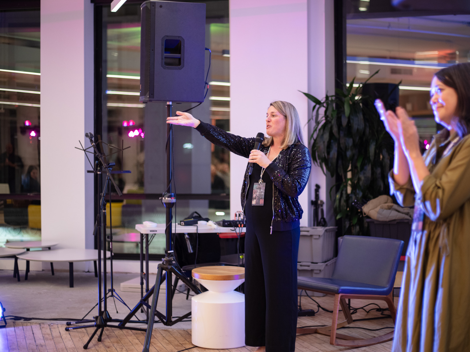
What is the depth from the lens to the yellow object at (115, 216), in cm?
611.7
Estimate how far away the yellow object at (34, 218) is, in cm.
618.8
